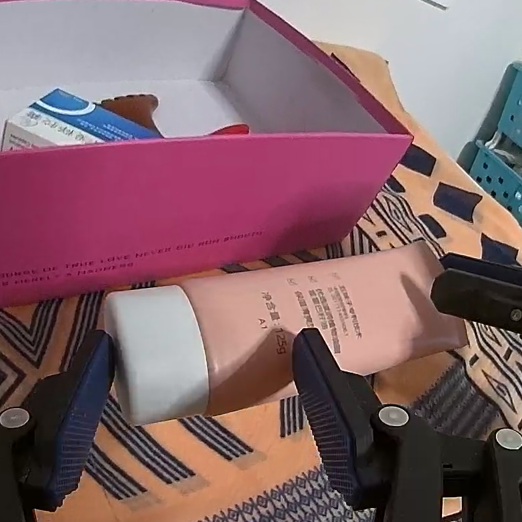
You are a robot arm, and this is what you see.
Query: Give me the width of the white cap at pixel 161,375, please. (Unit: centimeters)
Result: 2.4
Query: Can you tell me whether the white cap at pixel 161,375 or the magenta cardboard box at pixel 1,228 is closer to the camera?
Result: white cap
